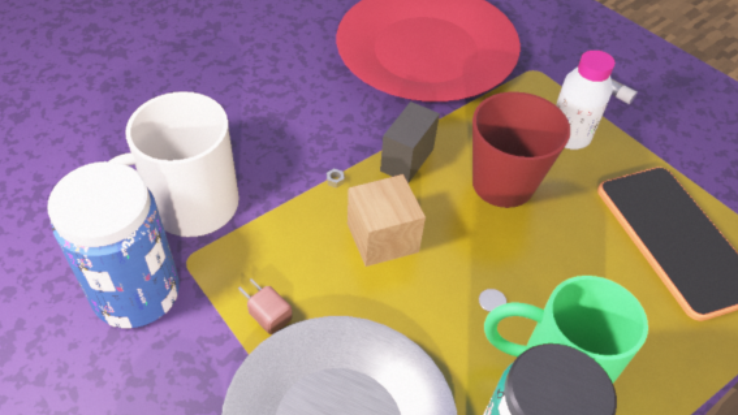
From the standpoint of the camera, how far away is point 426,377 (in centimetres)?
55.6

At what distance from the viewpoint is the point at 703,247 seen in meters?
0.663

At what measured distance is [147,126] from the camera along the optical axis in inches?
24.89

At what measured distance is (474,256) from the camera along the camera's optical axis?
2.145 ft

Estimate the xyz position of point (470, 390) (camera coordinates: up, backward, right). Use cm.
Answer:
(-14.8, -57.0, 8.1)

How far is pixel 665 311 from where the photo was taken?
24.71 inches

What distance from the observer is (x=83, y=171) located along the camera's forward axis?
524 millimetres

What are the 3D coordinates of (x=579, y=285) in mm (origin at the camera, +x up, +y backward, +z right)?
(-58, -531, 154)

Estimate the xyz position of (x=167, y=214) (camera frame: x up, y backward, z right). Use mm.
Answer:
(-6, -631, -184)

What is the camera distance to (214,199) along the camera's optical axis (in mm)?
629

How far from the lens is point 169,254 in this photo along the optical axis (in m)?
0.576

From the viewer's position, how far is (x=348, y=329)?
0.579 meters

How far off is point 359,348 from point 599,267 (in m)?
0.236
